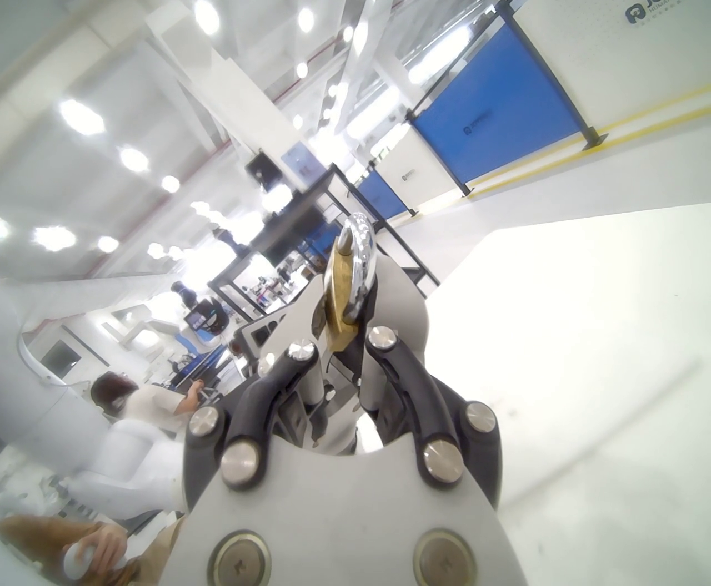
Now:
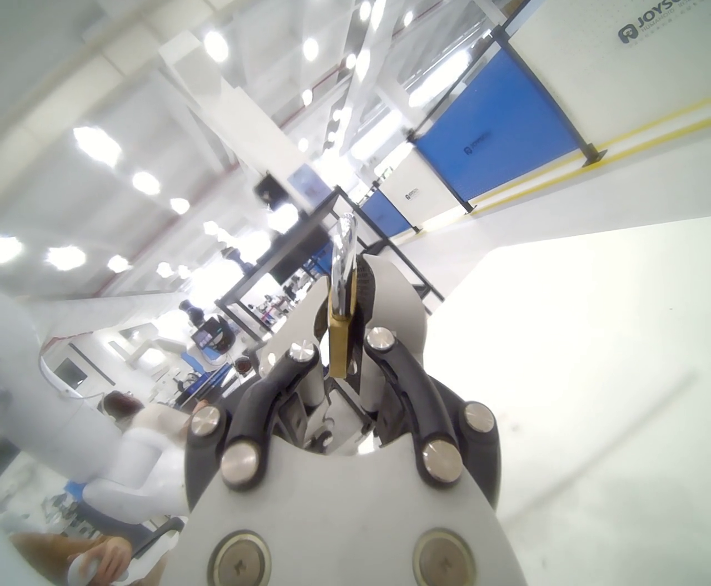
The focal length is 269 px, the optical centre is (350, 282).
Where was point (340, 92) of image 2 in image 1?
[337, 66]
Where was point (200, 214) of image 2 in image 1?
[191, 193]
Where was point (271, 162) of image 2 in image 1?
[264, 140]
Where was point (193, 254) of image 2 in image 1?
[184, 235]
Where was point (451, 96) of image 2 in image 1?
[451, 73]
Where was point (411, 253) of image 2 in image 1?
[407, 235]
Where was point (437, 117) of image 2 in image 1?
[436, 96]
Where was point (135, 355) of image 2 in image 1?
[129, 337]
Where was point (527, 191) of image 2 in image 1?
[526, 175]
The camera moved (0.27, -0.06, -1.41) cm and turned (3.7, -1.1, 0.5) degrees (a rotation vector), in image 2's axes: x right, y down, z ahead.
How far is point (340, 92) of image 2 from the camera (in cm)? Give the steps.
In image 1: (337, 66)
Lens distortion: too large to triangulate
Estimated depth ≈ 443.9 cm
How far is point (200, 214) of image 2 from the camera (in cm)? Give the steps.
In image 1: (191, 193)
Lens distortion: small
Without the rotation = (191, 193) rotated by (-3.7, 1.1, -0.5) degrees = (200, 214)
Shift in x = 200 - 200 = 0 px, too small to triangulate
Estimated depth ≈ 454.3 cm
